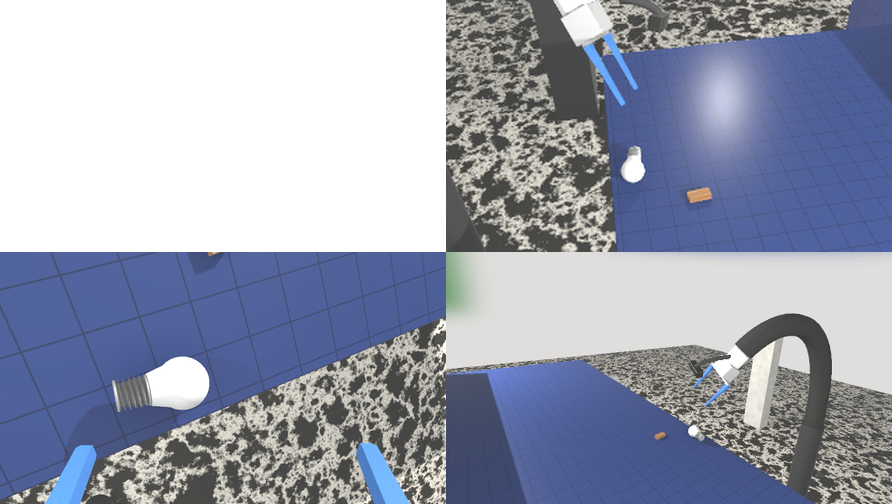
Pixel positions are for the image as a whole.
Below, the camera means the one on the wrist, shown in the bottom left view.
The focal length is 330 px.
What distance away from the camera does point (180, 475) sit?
1.131 meters

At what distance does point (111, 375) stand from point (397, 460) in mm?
1563

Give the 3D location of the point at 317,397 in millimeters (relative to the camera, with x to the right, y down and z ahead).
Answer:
(366, 77, 1285)

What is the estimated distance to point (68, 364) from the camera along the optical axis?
25.9cm

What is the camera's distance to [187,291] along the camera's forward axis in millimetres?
283

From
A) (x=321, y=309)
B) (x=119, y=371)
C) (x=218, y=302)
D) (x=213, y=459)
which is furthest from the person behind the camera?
(x=213, y=459)

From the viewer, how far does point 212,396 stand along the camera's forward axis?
1.005 ft

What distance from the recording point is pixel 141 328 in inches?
10.78

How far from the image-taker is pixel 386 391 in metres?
1.412

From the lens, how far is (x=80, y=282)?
0.253 metres

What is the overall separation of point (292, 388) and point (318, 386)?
0.116 meters

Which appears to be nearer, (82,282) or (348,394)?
(82,282)

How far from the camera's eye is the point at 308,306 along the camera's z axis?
1.076 feet

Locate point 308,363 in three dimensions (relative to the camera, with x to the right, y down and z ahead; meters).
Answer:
(0.088, -0.015, 0.338)

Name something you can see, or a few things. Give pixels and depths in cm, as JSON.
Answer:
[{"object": "bulb", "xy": [165, 386], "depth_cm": 25.0}]

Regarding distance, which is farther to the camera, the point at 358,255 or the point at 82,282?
the point at 358,255

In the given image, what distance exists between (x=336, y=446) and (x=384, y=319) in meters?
1.091

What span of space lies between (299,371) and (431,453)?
158.3cm
